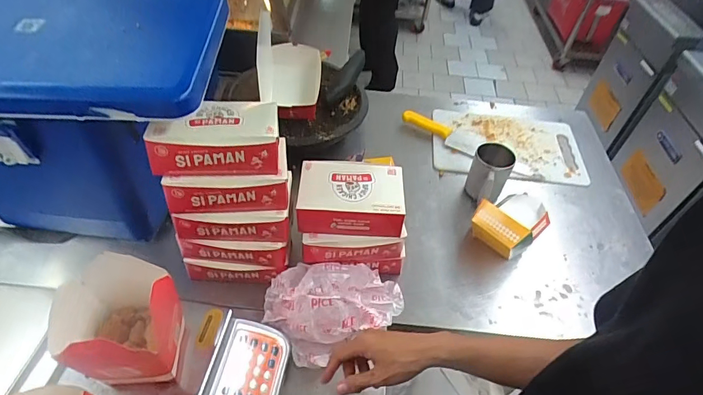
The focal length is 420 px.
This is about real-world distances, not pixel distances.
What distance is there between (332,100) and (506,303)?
23.51 inches

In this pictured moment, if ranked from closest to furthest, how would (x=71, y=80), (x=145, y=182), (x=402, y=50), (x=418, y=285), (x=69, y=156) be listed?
(x=71, y=80)
(x=69, y=156)
(x=145, y=182)
(x=418, y=285)
(x=402, y=50)

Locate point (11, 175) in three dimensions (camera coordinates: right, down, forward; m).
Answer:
(-0.514, -0.033, 0.643)

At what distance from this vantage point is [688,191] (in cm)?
129.9

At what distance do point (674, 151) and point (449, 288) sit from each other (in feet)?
3.536

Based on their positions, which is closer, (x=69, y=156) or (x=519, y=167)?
(x=69, y=156)

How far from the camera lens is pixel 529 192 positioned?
3.064ft

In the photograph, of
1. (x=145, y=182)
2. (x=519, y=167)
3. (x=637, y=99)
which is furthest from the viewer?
(x=637, y=99)

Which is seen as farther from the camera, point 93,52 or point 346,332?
point 346,332

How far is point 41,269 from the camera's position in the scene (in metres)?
0.747

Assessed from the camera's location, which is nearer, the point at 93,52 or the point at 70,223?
the point at 93,52

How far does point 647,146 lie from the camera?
57.67 inches

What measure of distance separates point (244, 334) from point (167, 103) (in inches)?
13.09

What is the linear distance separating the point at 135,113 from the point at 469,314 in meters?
0.608

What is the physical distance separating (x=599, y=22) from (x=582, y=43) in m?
0.153

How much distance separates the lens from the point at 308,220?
26.65 inches

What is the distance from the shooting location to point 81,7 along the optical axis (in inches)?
23.30

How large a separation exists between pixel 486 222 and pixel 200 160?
0.500 metres

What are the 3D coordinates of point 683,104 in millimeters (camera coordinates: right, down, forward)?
(1040, -290, 1332)

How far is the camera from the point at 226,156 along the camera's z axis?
569 mm

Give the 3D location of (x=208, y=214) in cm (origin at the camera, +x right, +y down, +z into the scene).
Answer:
(-20.8, 2.4, 61.9)

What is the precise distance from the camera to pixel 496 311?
75.6 centimetres

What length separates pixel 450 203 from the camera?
933mm
